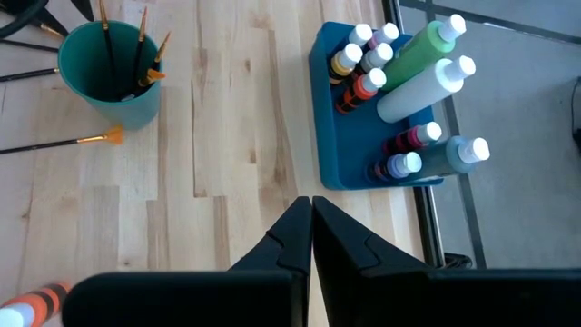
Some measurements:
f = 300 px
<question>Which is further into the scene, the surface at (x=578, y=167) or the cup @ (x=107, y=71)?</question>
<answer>The surface at (x=578, y=167).</answer>
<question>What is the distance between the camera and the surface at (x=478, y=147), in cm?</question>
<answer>~34.7 centimeters.</answer>
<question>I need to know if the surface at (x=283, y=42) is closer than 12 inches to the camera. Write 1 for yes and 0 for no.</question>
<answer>0</answer>
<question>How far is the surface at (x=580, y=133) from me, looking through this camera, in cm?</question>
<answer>~206.6 centimeters.</answer>
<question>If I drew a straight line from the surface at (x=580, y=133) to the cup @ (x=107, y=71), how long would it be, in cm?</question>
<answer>~285.2 centimeters.</answer>
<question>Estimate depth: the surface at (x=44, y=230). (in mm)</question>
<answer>~328 millimeters.</answer>
